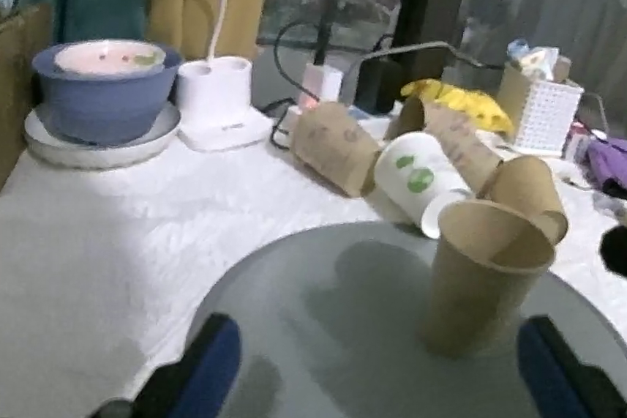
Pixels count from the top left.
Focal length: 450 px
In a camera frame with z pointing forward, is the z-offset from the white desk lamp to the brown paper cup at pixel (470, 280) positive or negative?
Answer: negative
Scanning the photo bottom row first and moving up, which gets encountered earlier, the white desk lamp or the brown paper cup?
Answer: the brown paper cup
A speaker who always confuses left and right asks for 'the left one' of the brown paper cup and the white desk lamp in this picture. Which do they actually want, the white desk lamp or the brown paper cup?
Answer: the brown paper cup
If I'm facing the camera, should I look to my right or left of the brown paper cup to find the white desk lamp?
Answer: right
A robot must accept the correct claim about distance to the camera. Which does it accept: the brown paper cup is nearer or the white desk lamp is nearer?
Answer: the brown paper cup is nearer
